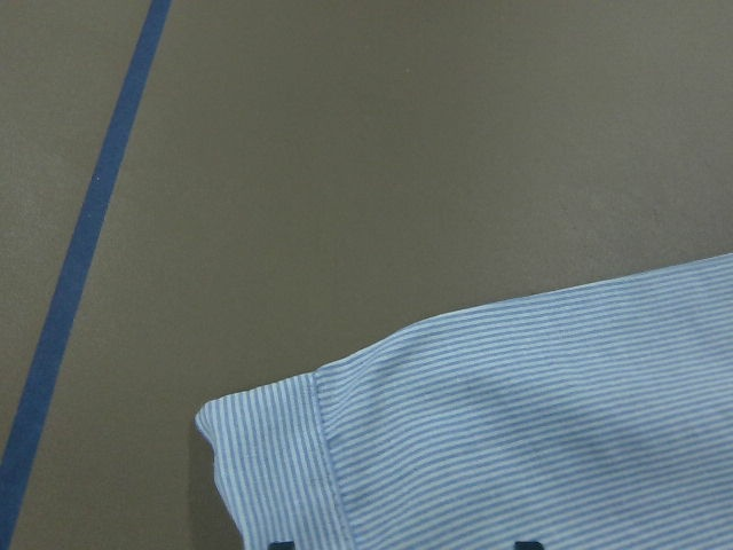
[request] Who's farther from the camera here, the point at pixel (275, 446) or pixel (700, 315)? Answer in JSON.
[reply] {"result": "pixel (700, 315)"}
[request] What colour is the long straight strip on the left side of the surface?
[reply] The strip is dark blue.
[request] depth of pixel (359, 352)
(in cm) Answer in JSON.
[reply] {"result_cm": 19.6}
[request] Along the viewing direction, how far away is pixel (566, 117) (cm)? Answer in JSON.
[reply] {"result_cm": 26.8}
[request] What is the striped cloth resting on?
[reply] It appears to be resting on a plain, flat brownish-grey surface.
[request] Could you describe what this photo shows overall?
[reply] A piece of striped fabric, possibly part of a garment, lies across the lower right of a plain, dull surface. A seam runs down the fabric near its left end, and a straight strip crosses the surface on the left. Small dark tips peek in at the bottom edge, probably parts of the gripper.
